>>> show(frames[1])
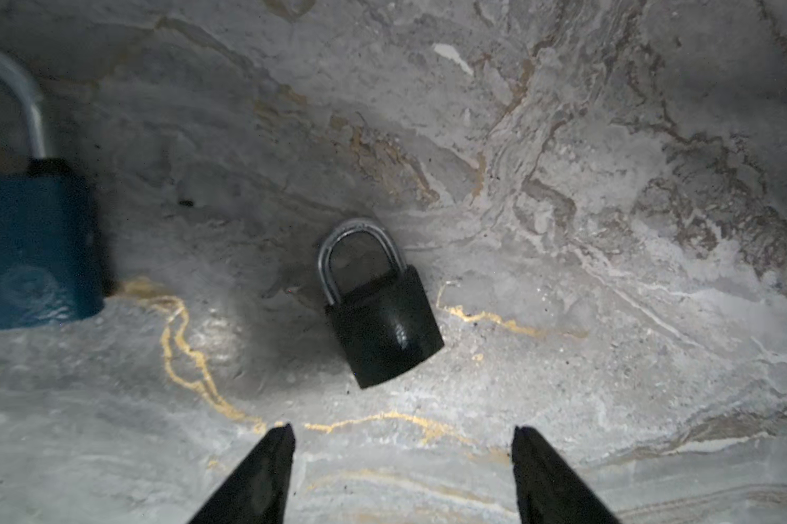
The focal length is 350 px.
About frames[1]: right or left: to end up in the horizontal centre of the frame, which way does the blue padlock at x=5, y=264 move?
right
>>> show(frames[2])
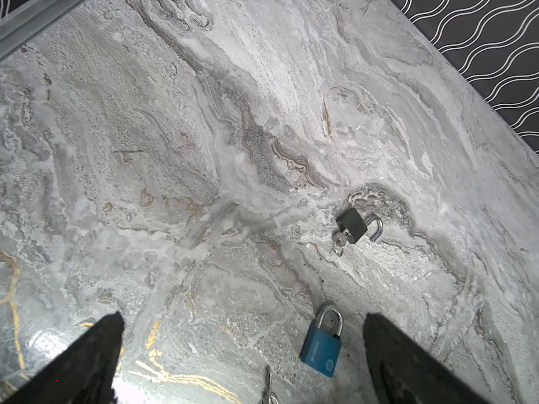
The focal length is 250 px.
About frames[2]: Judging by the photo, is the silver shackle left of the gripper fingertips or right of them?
right
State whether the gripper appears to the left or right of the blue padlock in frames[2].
left
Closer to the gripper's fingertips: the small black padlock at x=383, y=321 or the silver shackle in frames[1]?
the small black padlock
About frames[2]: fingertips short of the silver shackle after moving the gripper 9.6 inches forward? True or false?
false
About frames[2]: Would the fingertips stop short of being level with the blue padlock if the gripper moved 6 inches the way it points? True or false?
false
